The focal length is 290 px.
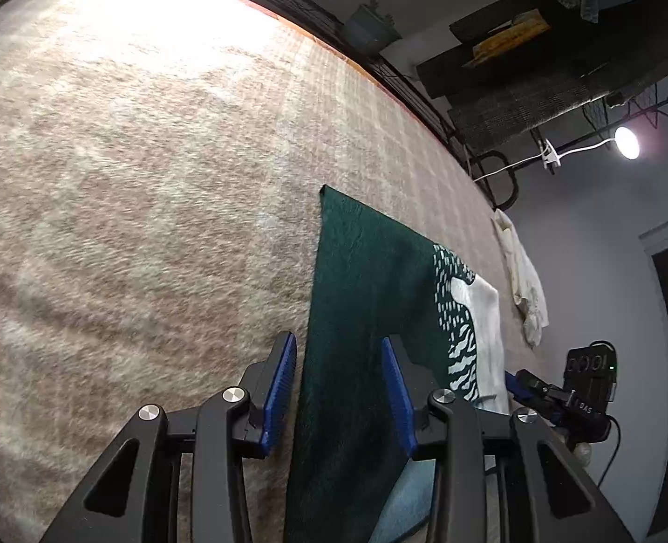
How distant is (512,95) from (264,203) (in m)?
0.78

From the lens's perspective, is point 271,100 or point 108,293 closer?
point 108,293

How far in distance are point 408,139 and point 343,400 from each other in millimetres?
303

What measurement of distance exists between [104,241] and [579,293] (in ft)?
5.40

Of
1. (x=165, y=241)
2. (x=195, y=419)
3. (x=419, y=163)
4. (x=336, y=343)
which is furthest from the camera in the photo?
(x=419, y=163)

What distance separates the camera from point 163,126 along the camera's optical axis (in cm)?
11.0

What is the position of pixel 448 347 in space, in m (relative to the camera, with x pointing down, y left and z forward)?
(0.055, -0.084, 0.193)

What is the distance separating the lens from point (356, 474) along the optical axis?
0.385 feet

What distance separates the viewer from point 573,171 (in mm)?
1174

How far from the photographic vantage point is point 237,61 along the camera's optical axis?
0.16 meters

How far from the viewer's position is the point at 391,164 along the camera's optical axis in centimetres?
25.2

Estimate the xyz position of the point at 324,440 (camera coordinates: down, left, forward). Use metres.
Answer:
(0.078, 0.004, 0.116)

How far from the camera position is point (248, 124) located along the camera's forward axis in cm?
14.8

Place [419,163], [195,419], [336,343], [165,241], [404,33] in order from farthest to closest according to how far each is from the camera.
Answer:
[404,33] → [419,163] → [336,343] → [165,241] → [195,419]

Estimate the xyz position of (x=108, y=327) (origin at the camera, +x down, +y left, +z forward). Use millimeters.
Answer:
(19, 78, 75)

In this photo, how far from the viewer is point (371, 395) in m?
0.14

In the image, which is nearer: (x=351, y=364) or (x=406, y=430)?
(x=406, y=430)

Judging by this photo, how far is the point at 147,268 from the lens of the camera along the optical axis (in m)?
0.09

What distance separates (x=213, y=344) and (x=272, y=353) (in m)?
0.02

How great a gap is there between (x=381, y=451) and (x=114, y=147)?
200 mm

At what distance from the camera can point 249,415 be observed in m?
0.07

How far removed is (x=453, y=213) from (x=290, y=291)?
0.28 m

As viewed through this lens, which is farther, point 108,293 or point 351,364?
point 351,364
